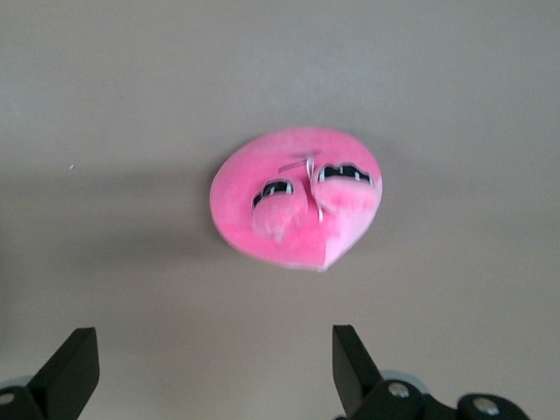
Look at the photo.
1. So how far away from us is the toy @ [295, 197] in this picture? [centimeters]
About 32.7 centimeters.
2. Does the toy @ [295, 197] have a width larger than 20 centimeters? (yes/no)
No.
